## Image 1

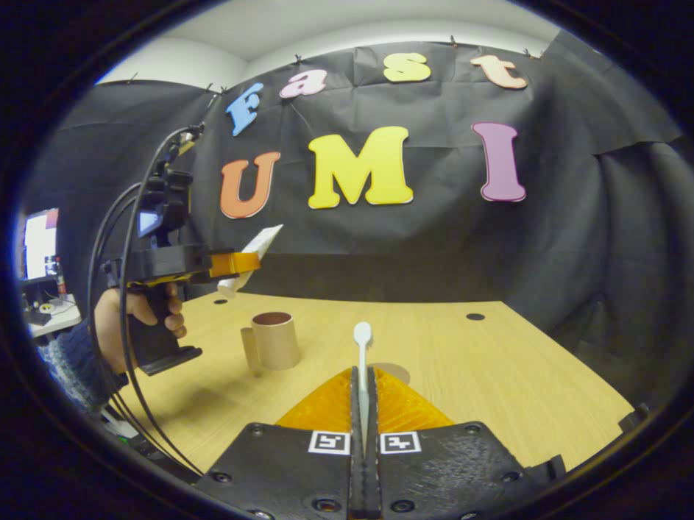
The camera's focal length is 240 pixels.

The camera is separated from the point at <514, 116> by 522 millimetres.
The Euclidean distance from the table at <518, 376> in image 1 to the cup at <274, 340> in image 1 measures 371 millimetres.
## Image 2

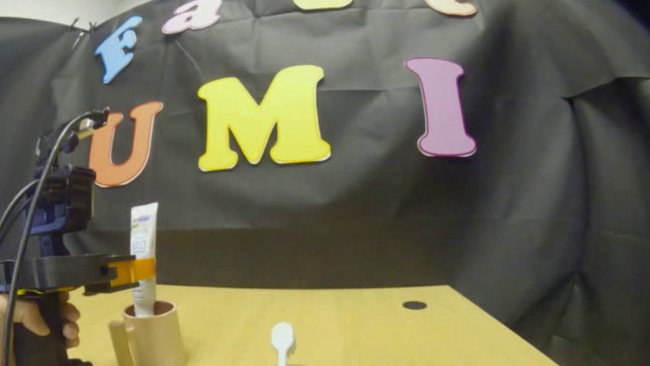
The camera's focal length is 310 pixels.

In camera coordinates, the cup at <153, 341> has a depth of 247 millimetres.
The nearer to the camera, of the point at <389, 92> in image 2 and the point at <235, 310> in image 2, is the point at <235, 310> in image 2.
